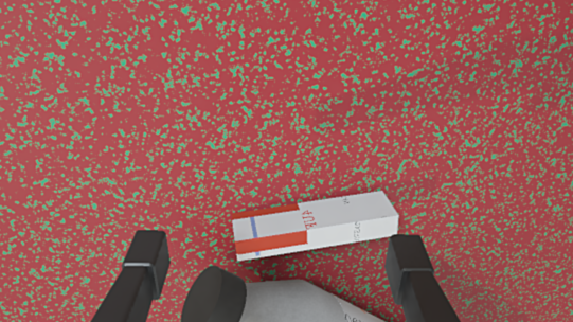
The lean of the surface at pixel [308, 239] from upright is 90°.
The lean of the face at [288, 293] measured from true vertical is 5°.
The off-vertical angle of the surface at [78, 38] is 90°.
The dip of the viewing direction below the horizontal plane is 58°.
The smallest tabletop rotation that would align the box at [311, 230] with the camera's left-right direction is 3°.
